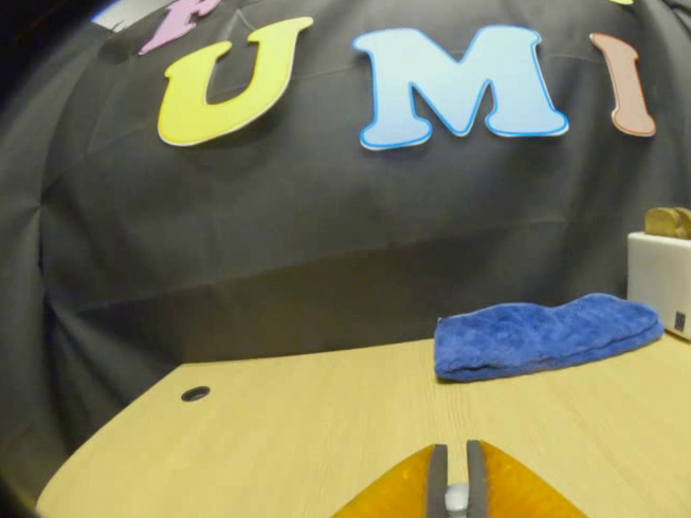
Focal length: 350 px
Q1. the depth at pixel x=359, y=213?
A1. 58.3 centimetres.

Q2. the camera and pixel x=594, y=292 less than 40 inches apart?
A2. Yes.

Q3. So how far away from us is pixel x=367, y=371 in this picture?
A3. 51.6 centimetres.

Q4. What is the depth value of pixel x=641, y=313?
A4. 36.2 centimetres.

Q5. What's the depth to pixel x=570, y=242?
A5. 52.2 centimetres.

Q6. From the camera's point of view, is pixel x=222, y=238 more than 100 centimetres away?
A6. No.

